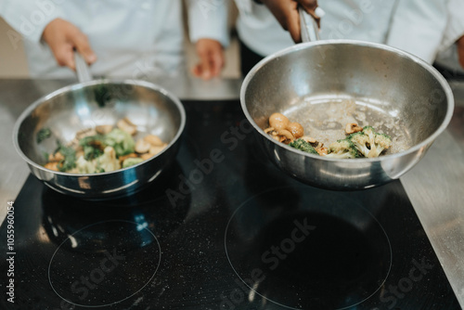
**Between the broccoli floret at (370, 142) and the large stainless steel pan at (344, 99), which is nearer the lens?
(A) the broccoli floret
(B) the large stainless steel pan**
(A) the broccoli floret

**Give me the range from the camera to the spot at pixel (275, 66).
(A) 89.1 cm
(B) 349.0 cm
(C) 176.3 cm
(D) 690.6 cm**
(A) 89.1 cm

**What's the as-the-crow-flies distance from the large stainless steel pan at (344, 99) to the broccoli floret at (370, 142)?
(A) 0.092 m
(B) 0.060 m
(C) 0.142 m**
(C) 0.142 m

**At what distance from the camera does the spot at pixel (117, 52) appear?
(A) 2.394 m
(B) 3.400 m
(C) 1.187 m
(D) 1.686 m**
(C) 1.187 m

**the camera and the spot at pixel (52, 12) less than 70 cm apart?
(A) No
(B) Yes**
(A) No

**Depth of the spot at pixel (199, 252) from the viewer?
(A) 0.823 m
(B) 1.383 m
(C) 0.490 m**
(A) 0.823 m

